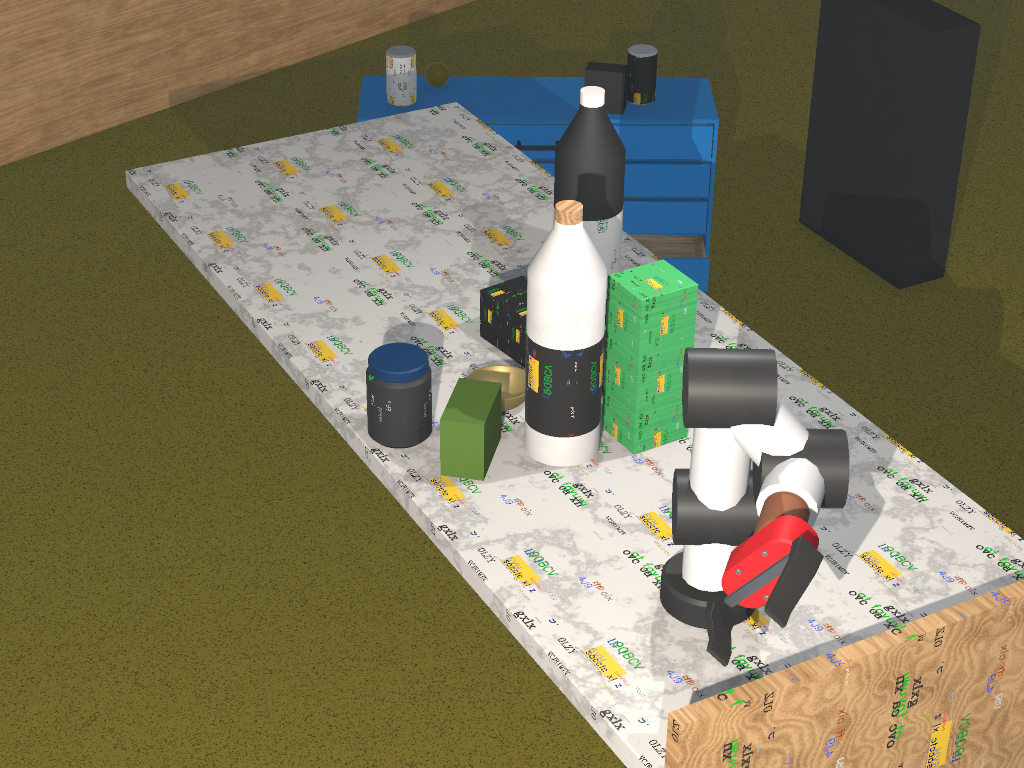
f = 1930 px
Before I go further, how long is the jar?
0.12 metres.
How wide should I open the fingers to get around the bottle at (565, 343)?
0.09 metres.
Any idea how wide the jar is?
0.07 metres.
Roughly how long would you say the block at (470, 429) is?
0.12 metres.
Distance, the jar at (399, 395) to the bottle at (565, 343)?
0.21 metres.
